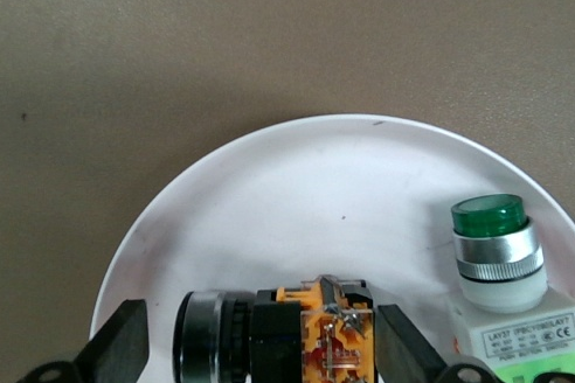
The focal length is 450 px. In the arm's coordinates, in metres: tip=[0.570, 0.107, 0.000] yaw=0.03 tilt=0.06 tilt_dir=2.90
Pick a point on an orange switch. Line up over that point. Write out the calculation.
Orange switch: at (291, 348)
Spot straight below the gripper: (265, 313)
Offset right in the image: about 0.011 m
Offset up in the image: about 0.001 m
Image right, in the arm's axes = (cos(yaw), sin(yaw)) = (cos(0.03), sin(0.03)) = (1.000, 0.030)
Image up, in the arm's axes = (-sin(yaw), cos(yaw)) = (-0.030, 1.000)
Move = offset right * image right + offset up * image up = 0.011 * (1.000, 0.030) + 0.001 * (-0.030, 1.000) = (0.011, 0.001) m
Goal = tip + move = (0.570, 0.107) + (0.011, 0.001) = (0.581, 0.108) m
Length of the move = sqrt(0.011^2 + 0.001^2) = 0.011 m
Lined up already (within 0.02 m)? 0.011 < 0.02, so yes
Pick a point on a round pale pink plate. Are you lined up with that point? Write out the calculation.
Round pale pink plate: at (300, 195)
Spot straight below the gripper: (265, 313)
Offset right in the image: about 0.013 m
Offset up in the image: about 0.042 m
Image right, in the arm's axes = (cos(yaw), sin(yaw)) = (cos(0.03), sin(0.03)) = (1.000, 0.030)
Image up, in the arm's axes = (-sin(yaw), cos(yaw)) = (-0.030, 1.000)
Move = offset right * image right + offset up * image up = 0.013 * (1.000, 0.030) + 0.042 * (-0.030, 1.000) = (0.012, 0.042) m
Goal = tip + move = (0.570, 0.107) + (0.012, 0.042) = (0.582, 0.149) m
Length of the move = sqrt(0.012^2 + 0.042^2) = 0.044 m
Lined up (within 0.02 m)? 0.044 >= 0.02, so no
